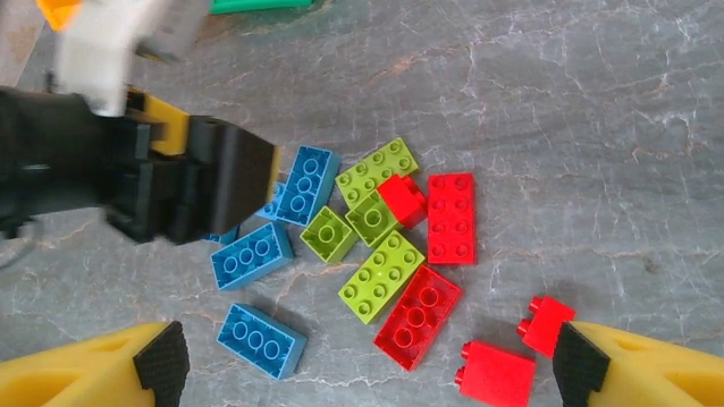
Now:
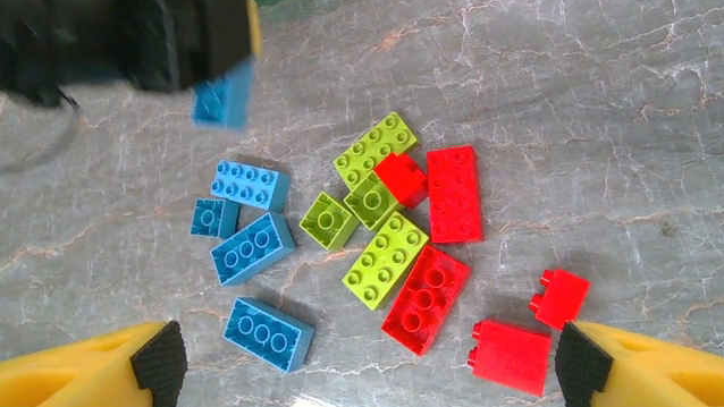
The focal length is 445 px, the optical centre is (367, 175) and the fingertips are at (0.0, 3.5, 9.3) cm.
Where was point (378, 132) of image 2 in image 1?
[382, 155]
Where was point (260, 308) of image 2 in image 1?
[255, 315]
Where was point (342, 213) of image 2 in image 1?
[342, 228]
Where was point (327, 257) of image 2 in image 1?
[324, 270]
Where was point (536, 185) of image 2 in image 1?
[530, 215]
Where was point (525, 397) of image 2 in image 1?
out of view
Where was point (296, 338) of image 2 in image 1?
[289, 346]
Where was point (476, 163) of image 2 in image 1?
[474, 190]
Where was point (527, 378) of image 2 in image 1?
[511, 399]
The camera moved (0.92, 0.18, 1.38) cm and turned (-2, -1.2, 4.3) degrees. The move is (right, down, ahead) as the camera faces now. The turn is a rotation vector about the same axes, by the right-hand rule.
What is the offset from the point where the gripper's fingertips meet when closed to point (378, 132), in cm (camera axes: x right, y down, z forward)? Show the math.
Match in image 1: (382, 155)
Lens distortion: small
Without the rotation = (382, 155) rotated by (2, 1.2, -4.3) degrees = (389, 138)
Parallax in x = 389 − 378 = 11 px
Pixels from centre = 389 − 367 = 22 px
Depth = (focal length × move right − pixels from centre × move ahead) ÷ parallax = (445 × 0.92 − 22 × 1.38) ÷ 11 = (409.4 − 30.36) ÷ 11 = 379.04 ÷ 11 = 34.5 cm
Right of the camera = (x − centre x) × depth ÷ focal length = (378 − 367) × 34.5 ÷ 445 = 0.9 cm
Down from the camera = (y − centre y) × depth ÷ focal length = (132 − 175) × 34.5 ÷ 445 = -3.3 cm
From the fingertips = (right, down, depth) − fingertips = (0.9, -3.3, 34.5) − (0.0, 3.5, 9.3) = (0.9, -6.8, 25.2) cm
Between the fingers? no
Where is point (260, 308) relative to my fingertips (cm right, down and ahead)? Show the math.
Match in image 1: (255, 315)
Lens distortion: small
Without the rotation = (255, 315) rotated by (2, 1.2, -4.3) degrees = (276, 305)
Parallax in x = 276 − 260 = 16 px
Pixels from centre = 276 − 367 = -91 px
Depth = (focal length × move right − pixels from centre × move ahead) ÷ parallax = (445 × 0.92 − (-91) × 1.38) ÷ 16 = (409.4 − (-125.58)) ÷ 16 = 534.98 ÷ 16 = 33.4 cm
Right of the camera = (x − centre x) × depth ÷ focal length = (260 − 367) × 33.4 ÷ 445 = -8.0 cm
Down from the camera = (y − centre y) × depth ÷ focal length = (308 − 175) × 33.4 ÷ 445 = 10.0 cm
From the fingertips = (right, down, depth) − fingertips = (-8.0, 10.0, 33.4) − (0.0, 3.5, 9.3) = (-8.0, 6.5, 24.1) cm
Between the fingers? no
